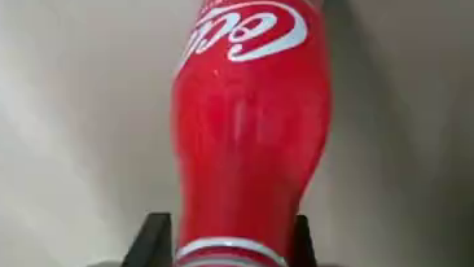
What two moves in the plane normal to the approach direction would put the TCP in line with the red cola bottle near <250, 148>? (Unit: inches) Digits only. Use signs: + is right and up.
0.3, 1.4
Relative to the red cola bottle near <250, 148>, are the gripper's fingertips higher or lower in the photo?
lower
